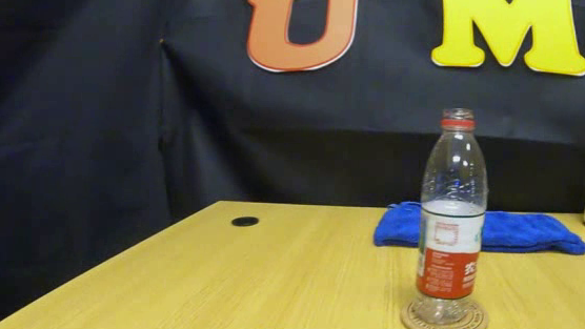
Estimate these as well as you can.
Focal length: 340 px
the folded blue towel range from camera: 419 millimeters
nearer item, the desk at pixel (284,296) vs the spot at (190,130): the desk at pixel (284,296)
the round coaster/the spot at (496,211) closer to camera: the round coaster
